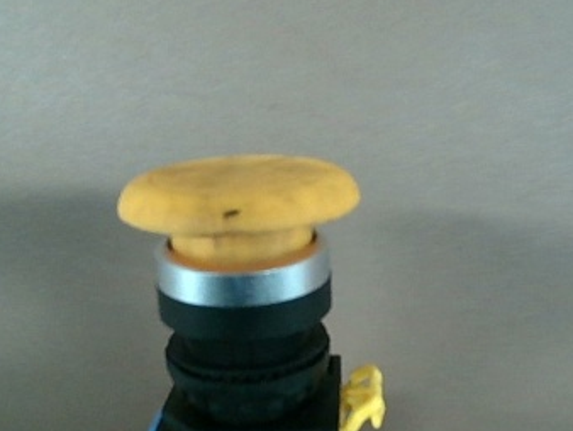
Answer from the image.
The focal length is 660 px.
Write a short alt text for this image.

Yellow mushroom-head push button on grey background

How far is the button at pixel (x=246, y=335) from where the picture was taken, in mm?

106 mm

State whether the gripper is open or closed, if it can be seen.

No gripper fingers or jaws are clearly visible, so it can't be told whether it is open or closed.

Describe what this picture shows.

A worn yellow-orange mushroom-shaped push button with a silver collar and black body stands against a plain grey background, with a small yellow piece at its lower right.

Find the distance between the spot at pixel (x=121, y=46) and the camera. (Unit: mm)

211 mm

Checking: how far is the spot at pixel (x=478, y=285) from my camera right now, in mm?

212 mm

